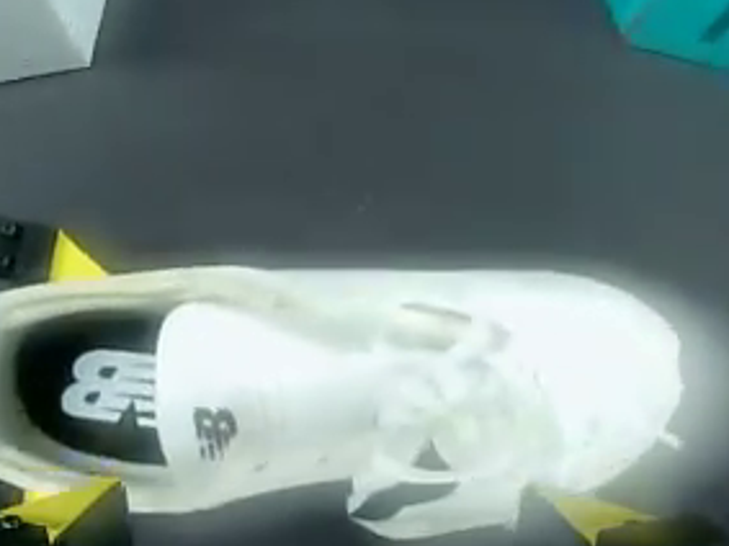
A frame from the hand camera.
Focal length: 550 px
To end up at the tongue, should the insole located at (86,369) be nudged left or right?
right
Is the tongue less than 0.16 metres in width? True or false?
True
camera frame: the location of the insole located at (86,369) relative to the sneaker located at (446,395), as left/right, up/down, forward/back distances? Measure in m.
left: 0.130, up: 0.002, forward: 0.030
